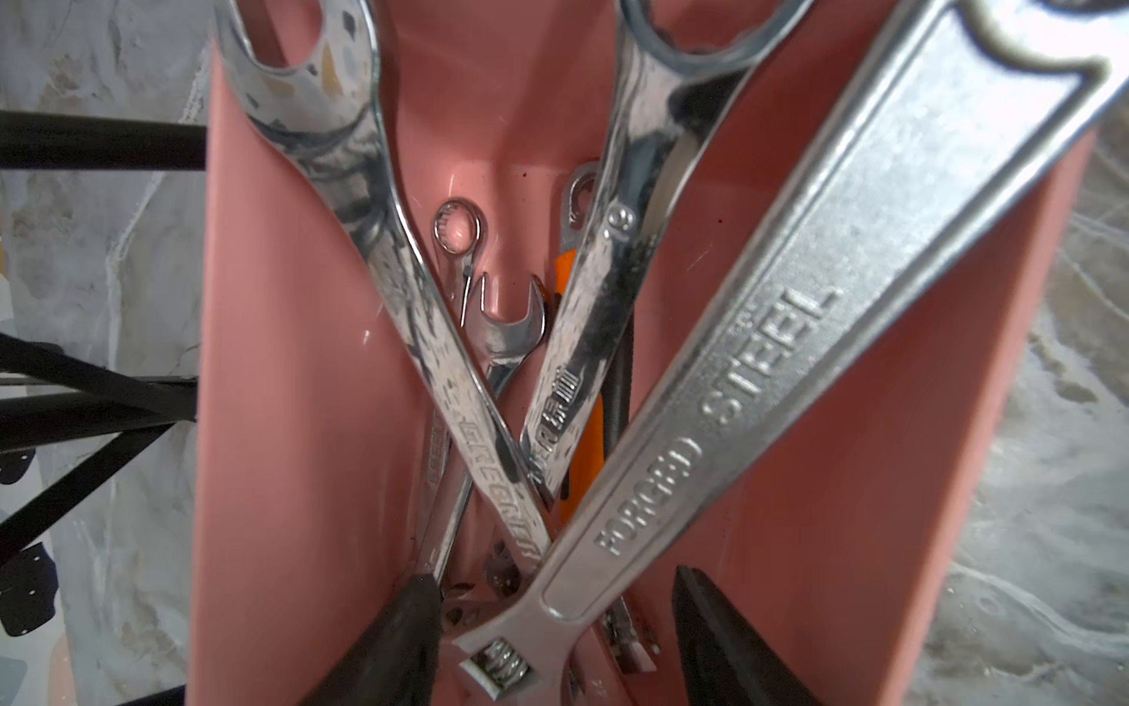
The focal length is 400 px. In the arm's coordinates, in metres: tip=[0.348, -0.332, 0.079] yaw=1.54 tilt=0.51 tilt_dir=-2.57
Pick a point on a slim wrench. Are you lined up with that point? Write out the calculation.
Slim wrench: pixel (982, 84)
Where the gripper would land: (565, 578)
Gap right in the image ≈ 0.060 m
Gap up in the image ≈ 0.084 m
Image right, in the arm's axes = (cos(yaw), sin(yaw)) = (cos(1.54), sin(1.54)) = (0.031, 1.000)
Image up, in the arm's axes = (-sin(yaw), cos(yaw)) = (-1.000, 0.031)
Move = gap right · image right + gap up · image up = 0.060 · (0.031, 1.000) + 0.084 · (-1.000, 0.031) = (-0.082, 0.063) m
Goal = tip + move = (0.348, -0.332) + (-0.082, 0.063) = (0.266, -0.269) m
Length of the move = √((-0.082)² + 0.063²) = 0.103 m
Lined up (within 0.02 m)? 0.103 ≥ 0.02, so no
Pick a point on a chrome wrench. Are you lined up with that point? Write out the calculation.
Chrome wrench: pixel (503, 342)
Where the gripper would land: (565, 578)
Gap right in the image ≈ -0.040 m
Gap up in the image ≈ 0.056 m
Image right, in the arm's axes = (cos(yaw), sin(yaw)) = (cos(1.54), sin(1.54)) = (0.031, 1.000)
Image up, in the arm's axes = (-sin(yaw), cos(yaw)) = (-1.000, 0.031)
Move = gap right · image right + gap up · image up = -0.040 · (0.031, 1.000) + 0.056 · (-1.000, 0.031) = (-0.057, -0.038) m
Goal = tip + move = (0.348, -0.332) + (-0.057, -0.038) = (0.291, -0.370) m
Length of the move = √((-0.057)² + (-0.038)²) = 0.069 m
Lined up (within 0.02 m)? 0.069 ≥ 0.02, so no
